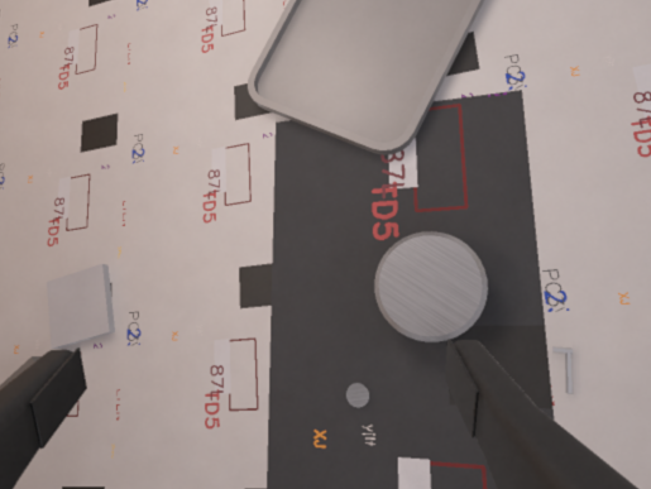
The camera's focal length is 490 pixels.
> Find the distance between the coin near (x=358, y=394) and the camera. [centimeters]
About 40.6 centimeters.
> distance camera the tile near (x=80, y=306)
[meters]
About 0.490 meters.
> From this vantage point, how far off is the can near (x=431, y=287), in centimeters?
About 37.3 centimeters.
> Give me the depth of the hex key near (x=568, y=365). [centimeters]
About 36.7 centimeters.
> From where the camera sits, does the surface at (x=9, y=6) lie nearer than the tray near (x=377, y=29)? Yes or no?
No.
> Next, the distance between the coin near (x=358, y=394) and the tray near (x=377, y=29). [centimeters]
About 33.5 centimeters.
